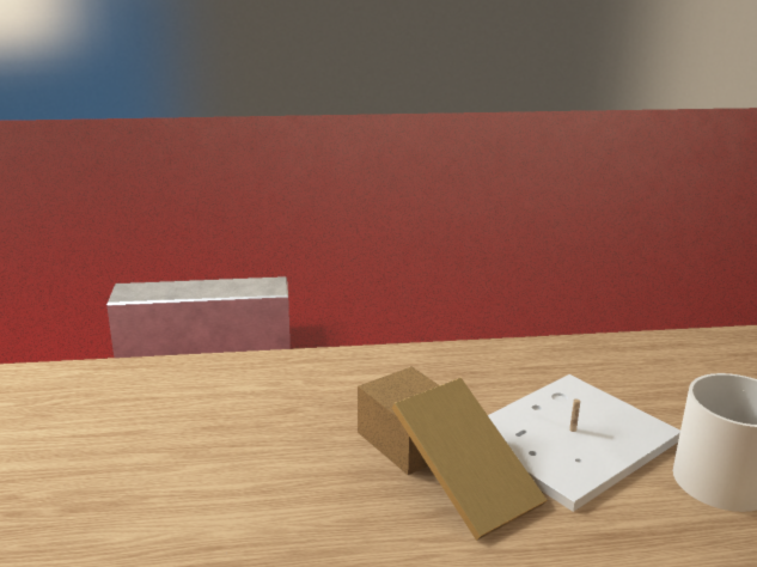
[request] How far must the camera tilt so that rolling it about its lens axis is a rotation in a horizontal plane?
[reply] 66°
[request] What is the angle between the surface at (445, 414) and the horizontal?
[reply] 28°
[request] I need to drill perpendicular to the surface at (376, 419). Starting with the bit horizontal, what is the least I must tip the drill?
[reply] 0°
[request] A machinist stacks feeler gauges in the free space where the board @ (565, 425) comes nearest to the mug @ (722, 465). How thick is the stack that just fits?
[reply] 1.6 cm
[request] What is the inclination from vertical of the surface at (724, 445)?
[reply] 0°
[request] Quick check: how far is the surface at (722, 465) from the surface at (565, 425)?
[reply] 16.0 cm
